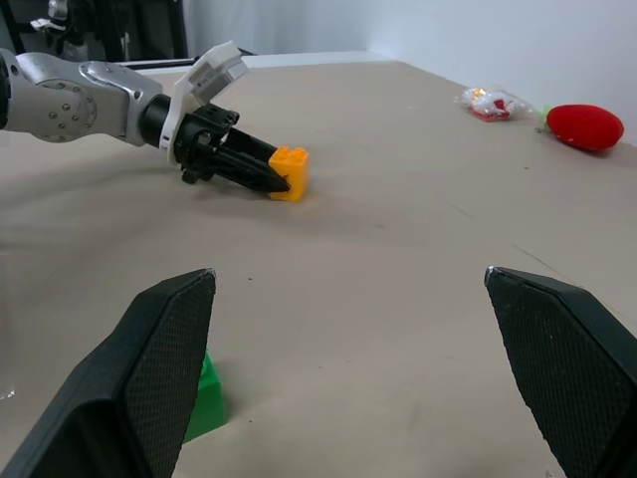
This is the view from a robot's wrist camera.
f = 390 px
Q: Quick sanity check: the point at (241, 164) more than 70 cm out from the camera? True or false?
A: false
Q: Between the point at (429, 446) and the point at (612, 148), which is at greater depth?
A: the point at (612, 148)
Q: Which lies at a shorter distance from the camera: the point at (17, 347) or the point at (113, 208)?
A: the point at (17, 347)
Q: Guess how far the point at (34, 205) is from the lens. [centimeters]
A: approx. 31.9 cm
